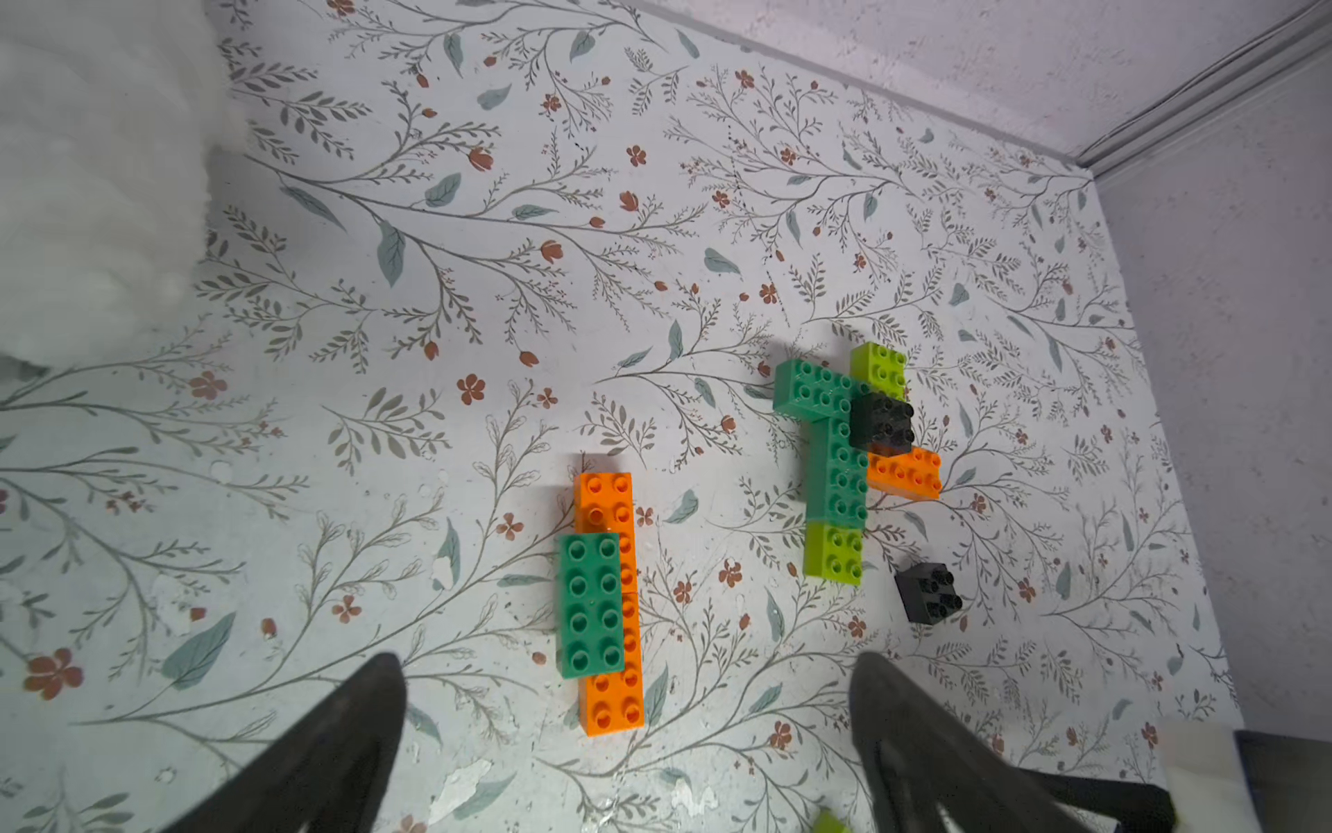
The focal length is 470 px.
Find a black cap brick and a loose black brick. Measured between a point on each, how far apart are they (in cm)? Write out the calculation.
Black cap brick: at (882, 422), depth: about 30.6 cm
Loose black brick: at (927, 593), depth: about 33.1 cm
Difference in the image plane: about 12.4 cm
Depth difference = 33.1 - 30.6 = 2.5 cm
Straight-line distance = sqrt(difference in the image plane^2 + depth difference^2) = sqrt(12.4^2 + 2.5^2) = 12.6 cm
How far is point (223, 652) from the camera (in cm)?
21.7
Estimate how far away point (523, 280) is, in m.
0.304
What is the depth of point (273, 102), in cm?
27.8
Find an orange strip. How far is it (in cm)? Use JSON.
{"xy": [612, 703], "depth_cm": 24.7}
